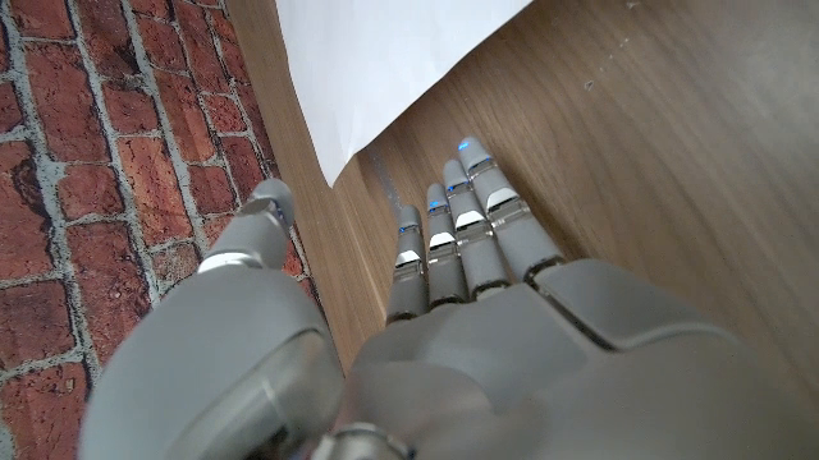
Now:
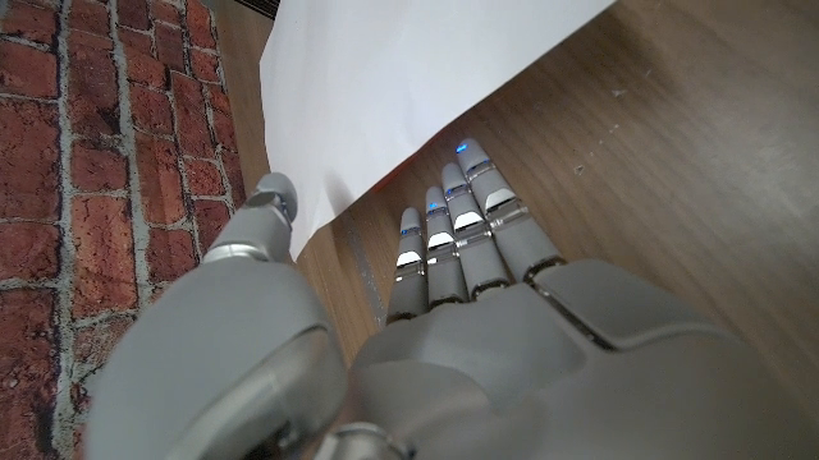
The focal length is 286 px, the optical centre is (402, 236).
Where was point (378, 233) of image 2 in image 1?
[401, 157]
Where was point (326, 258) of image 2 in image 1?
[354, 185]
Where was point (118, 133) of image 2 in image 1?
[138, 72]
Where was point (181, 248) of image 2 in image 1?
[218, 183]
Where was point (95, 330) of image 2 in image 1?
[166, 254]
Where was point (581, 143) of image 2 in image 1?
[593, 59]
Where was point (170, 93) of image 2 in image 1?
[176, 24]
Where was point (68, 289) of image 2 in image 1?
[136, 221]
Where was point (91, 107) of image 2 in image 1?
[107, 46]
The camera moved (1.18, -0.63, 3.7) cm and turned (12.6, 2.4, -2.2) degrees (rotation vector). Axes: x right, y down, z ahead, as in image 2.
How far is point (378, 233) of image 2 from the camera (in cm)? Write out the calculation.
In image 1: (401, 157)
Lens distortion: small
Without the rotation = (401, 157) rotated by (-12.6, -2.4, 2.2) degrees = (391, 222)
Shift in x = 391 - 378 = 13 px
Pixels from centre = 391 - 402 = -11 px
Depth = (focal length * move right - pixels from centre * move ahead) / shift = (286 * 1.18 - (-11) * 3.7) / 13 = (337.48 - (-40.7)) / 13 = 378.18 / 13 = 29.1 cm
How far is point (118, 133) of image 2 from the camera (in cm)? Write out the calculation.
In image 1: (138, 72)
Lens distortion: small, but non-square pixels can throw off triangulation
Depth by eye ≈ 47.5 cm
